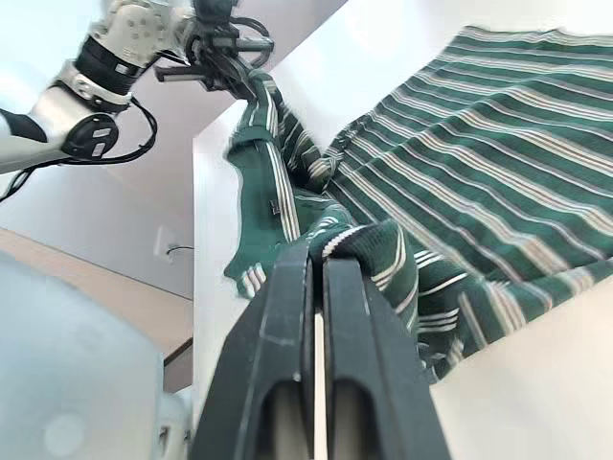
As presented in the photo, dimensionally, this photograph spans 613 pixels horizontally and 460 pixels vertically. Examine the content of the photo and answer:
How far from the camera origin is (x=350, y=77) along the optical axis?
491 millimetres

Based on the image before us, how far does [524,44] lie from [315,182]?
252mm

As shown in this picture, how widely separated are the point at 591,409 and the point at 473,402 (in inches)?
1.97

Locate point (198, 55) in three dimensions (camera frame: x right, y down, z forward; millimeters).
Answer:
(-120, -200, 308)

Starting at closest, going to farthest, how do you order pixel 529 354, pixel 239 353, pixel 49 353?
pixel 239 353 < pixel 529 354 < pixel 49 353

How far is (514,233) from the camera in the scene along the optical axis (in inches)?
7.51

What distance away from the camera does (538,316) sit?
0.16 m

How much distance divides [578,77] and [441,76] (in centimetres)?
14.5

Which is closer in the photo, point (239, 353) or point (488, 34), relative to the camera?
point (239, 353)

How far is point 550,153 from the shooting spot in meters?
0.21

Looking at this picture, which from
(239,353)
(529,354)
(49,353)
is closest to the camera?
(239,353)

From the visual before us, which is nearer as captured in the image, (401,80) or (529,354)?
(529,354)

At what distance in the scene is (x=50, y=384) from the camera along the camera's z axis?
200 millimetres

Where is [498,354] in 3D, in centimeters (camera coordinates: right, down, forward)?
(10.4, 6.1, 16.3)

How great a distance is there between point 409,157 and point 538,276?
16.3 centimetres

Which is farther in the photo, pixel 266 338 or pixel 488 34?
pixel 488 34

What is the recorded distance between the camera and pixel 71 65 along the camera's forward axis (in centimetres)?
32.5

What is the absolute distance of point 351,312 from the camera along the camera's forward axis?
64 millimetres

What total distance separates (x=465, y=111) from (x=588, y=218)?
0.516 ft

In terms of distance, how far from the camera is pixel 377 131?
0.35 metres

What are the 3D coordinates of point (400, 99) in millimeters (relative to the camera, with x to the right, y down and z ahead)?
(111, -182, 365)

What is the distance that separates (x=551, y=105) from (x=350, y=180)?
0.18m

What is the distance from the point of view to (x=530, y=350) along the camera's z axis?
15.5 centimetres
